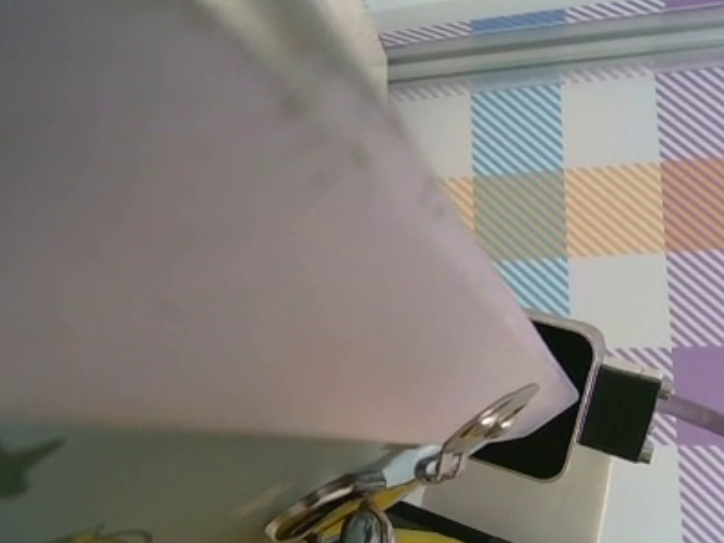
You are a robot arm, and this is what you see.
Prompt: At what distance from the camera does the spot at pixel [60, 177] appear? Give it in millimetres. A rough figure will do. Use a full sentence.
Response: The camera is separated from the spot at pixel [60, 177] by 36 mm.

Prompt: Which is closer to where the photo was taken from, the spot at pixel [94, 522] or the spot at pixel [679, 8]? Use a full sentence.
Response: Of the two, the spot at pixel [94, 522] and the spot at pixel [679, 8], the one nearest the camera is the spot at pixel [94, 522].

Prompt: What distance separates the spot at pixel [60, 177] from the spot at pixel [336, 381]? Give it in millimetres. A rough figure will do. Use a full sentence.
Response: The straight-line distance between the spot at pixel [60, 177] and the spot at pixel [336, 381] is 35 mm.

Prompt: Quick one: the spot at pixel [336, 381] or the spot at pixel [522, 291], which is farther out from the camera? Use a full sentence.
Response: Between the spot at pixel [336, 381] and the spot at pixel [522, 291], the one that lies farther from the camera is the spot at pixel [522, 291].

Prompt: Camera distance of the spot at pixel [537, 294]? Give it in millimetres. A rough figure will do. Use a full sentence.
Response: From the lens, the spot at pixel [537, 294] is about 676 mm away.

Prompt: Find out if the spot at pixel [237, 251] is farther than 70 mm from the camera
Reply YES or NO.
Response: NO.

